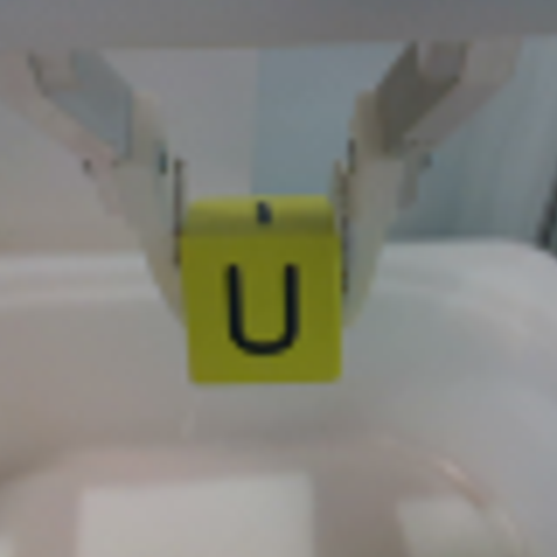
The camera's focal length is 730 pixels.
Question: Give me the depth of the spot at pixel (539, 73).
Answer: approx. 76.0 cm

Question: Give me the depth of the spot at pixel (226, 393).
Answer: approx. 32.3 cm

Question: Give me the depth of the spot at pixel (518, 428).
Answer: approx. 29.4 cm

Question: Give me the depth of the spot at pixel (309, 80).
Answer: approx. 74.7 cm

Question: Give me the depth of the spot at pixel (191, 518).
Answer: approx. 29.6 cm

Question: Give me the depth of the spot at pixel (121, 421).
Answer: approx. 32.1 cm

